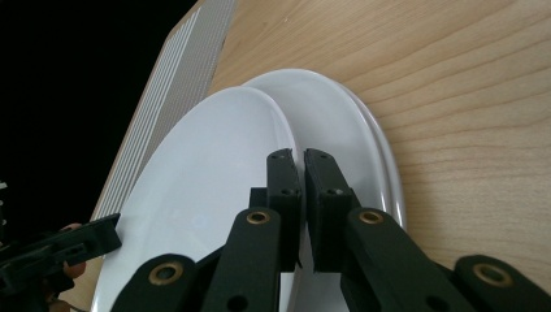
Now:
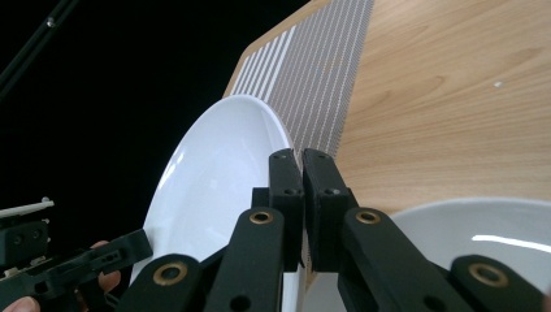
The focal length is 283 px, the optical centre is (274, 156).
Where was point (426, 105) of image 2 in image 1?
[255, 44]
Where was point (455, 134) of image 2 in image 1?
[263, 58]
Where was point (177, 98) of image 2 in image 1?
[117, 91]
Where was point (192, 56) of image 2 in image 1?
[128, 50]
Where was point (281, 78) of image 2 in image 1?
[186, 51]
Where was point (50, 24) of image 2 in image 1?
out of view
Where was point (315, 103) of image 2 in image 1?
[201, 63]
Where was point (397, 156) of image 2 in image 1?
[235, 83]
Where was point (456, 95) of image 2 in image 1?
[269, 33]
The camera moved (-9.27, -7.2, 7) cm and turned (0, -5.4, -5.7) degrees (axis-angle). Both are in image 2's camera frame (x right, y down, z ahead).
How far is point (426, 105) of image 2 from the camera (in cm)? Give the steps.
Match in image 1: (255, 44)
Lens distortion: small
Without the rotation = (255, 44) rotated by (0, 5.4, 5.7) degrees = (293, 44)
Parallax in x = 293 − 426 = -133 px
Pixels from centre = 293 − 274 = 19 px
Depth = (focal length × move right − pixels from centre × move ahead) / parallax = (283 × (-9.27) − 19 × 7) / (-133) = (-2623.41 − 133) / (-133) = -2756.41 / (-133) = 20.7 cm
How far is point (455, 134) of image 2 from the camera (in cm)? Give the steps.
Match in image 1: (263, 58)
Lens distortion: small
Without the rotation = (263, 58) rotated by (0, 5.4, 5.7) degrees = (299, 58)
Parallax in x = 299 − 455 = -156 px
Pixels from centre = 299 − 274 = 25 px
Depth = (focal length × move right − pixels from centre × move ahead) / parallax = (283 × (-9.27) − 25 × 7) / (-156) = (-2623.41 − 175) / (-156) = -2798.41 / (-156) = 17.9 cm
